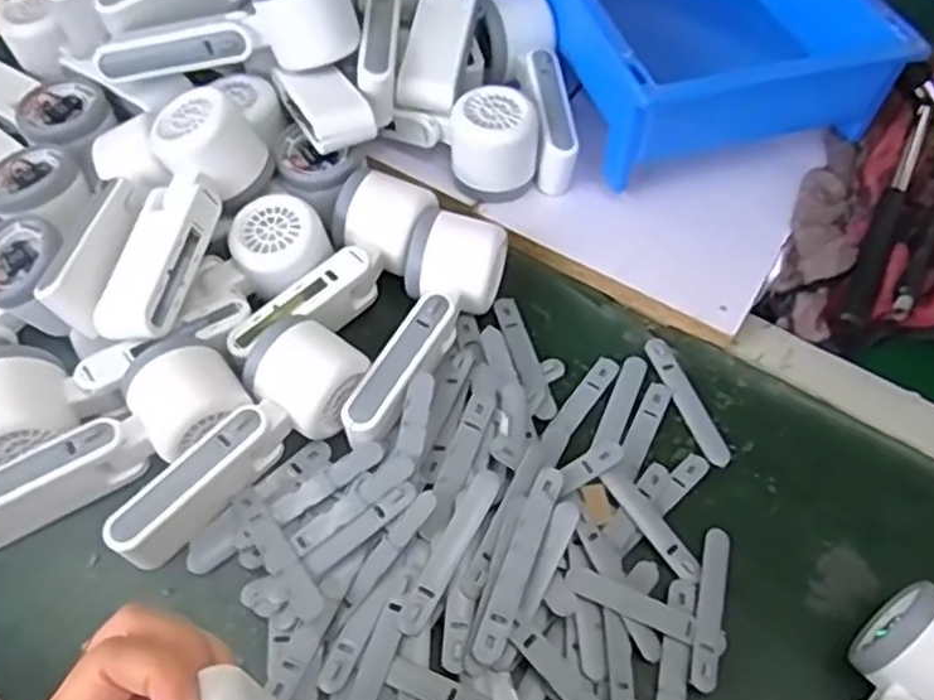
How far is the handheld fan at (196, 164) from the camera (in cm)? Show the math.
Endpoints: (239, 108), (96, 330)
Actual span ≈ 15.8 cm
Span in pixels = √((239 - 96)² + (330 - 108)²) = 264 px
Focal length ≈ 790 px
Distance from the camera = focal length × actual span / span in pixels = 790 × 15.8 / 264 = 47.3 cm
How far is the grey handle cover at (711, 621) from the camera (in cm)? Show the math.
Endpoints: (715, 527), (705, 694)
Actual span ≈ 9.1 cm
Span in pixels = √((715 - 705)² + (694 - 527)²) = 167 px
Distance from the camera = focal length × actual span / span in pixels = 790 × 9.1 / 167 = 43.0 cm
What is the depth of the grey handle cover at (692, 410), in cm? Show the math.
Endpoints: (651, 337), (724, 466)
Actual span ≈ 9.4 cm
Span in pixels = √((724 - 651)² + (466 - 337)²) = 148 px
Distance from the camera = focal length × actual span / span in pixels = 790 × 9.4 / 148 = 50.2 cm
